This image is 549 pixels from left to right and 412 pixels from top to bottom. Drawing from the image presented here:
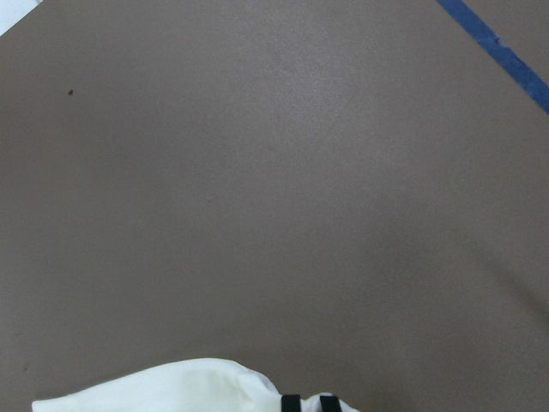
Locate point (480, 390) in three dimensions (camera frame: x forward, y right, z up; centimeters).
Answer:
(18.7, 9.7, -8.8)

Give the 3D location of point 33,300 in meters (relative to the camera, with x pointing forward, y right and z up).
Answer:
(0.246, -0.151, -0.060)

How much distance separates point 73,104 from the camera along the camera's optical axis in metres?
0.264

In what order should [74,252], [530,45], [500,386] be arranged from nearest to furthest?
[500,386] < [530,45] < [74,252]

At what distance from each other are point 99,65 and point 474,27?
23.2cm

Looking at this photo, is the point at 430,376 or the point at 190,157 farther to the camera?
the point at 190,157

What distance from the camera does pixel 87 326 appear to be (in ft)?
0.774

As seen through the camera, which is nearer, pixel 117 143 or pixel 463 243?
pixel 463 243

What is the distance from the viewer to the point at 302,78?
23.3 centimetres

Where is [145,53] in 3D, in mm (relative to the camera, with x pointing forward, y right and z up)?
(259, -85, 99)

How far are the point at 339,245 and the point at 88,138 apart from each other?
17.4 centimetres

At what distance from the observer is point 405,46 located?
8.77 inches

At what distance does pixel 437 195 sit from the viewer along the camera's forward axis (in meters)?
0.206

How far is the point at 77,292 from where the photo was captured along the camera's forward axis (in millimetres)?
241

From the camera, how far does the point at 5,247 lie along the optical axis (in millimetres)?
257

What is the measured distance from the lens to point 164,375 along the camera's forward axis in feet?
0.712

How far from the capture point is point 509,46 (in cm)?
21.1

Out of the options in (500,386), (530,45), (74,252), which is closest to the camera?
(500,386)

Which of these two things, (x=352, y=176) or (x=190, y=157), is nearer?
(x=352, y=176)

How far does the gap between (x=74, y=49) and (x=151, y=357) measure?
210 millimetres

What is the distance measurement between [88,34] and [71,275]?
0.162 m

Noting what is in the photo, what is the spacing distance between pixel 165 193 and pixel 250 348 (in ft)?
0.336

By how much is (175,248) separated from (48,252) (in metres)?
0.086
